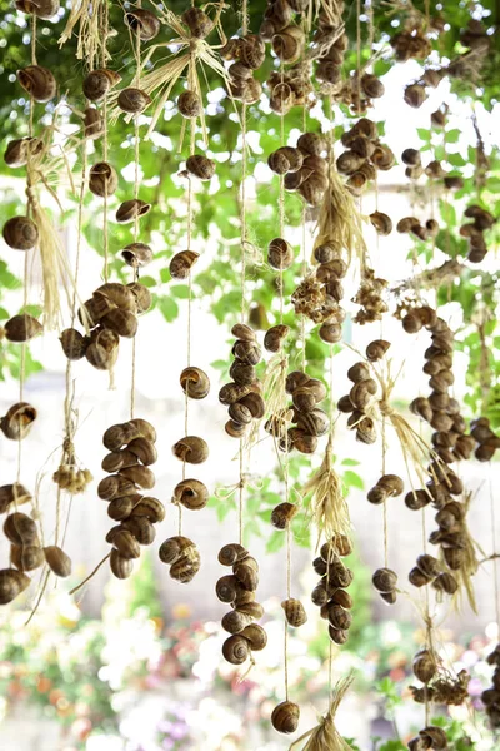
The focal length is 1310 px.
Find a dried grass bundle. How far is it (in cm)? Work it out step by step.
Location: (328, 497)
Edge pixels: (330, 433), (331, 537)
Apparent size = sqrt((331 - 330)**2 + (537 - 433)**2) = 104 px
True size ~ 11.7 cm
Depth = focal length * true size / apparent size = 1310 * 11.7 / 104 = 147.4 cm
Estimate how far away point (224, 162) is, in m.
1.86
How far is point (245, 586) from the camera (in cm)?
135.2
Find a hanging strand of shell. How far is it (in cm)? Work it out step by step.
Location: (189, 374)
Edge pixels: (184, 580), (194, 9)
Apparent size = sqrt((194 - 184)**2 + (580 - 9)**2) = 571 px
True size ~ 58.1 cm
Depth = focal length * true size / apparent size = 1310 * 58.1 / 571 = 133.3 cm
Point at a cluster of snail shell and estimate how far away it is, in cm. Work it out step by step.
Location: (130, 491)
Edge pixels: (126, 577), (131, 419)
Apparent size = sqrt((131 - 126)**2 + (577 - 419)**2) = 158 px
True size ~ 15.2 cm
Depth = focal length * true size / apparent size = 1310 * 15.2 / 158 = 126.0 cm
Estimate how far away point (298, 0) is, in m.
1.45
